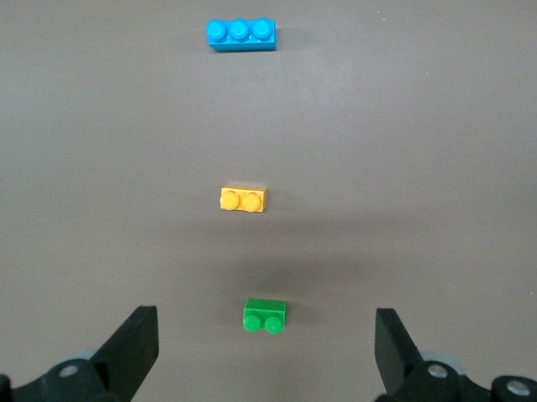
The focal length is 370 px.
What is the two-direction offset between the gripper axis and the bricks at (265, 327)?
Left: 1.2 in and down: 7.7 in
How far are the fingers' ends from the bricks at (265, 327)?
Around 16.5 in
